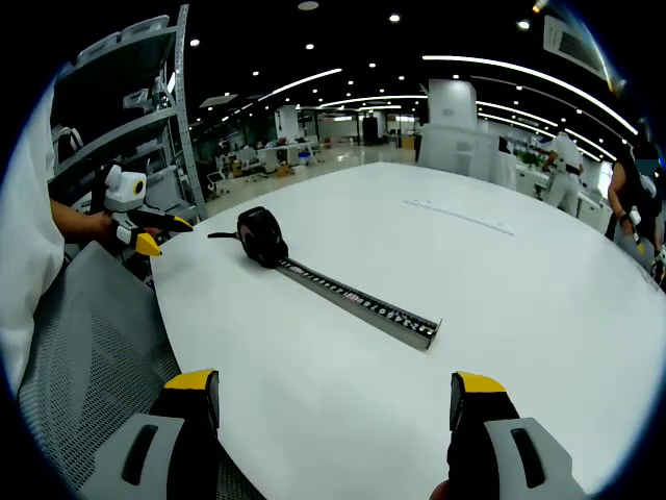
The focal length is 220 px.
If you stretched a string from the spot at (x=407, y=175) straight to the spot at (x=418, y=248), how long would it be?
approximately 474 millimetres
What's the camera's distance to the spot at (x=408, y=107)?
approximately 4705 millimetres
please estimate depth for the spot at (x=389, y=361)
approximately 180 millimetres
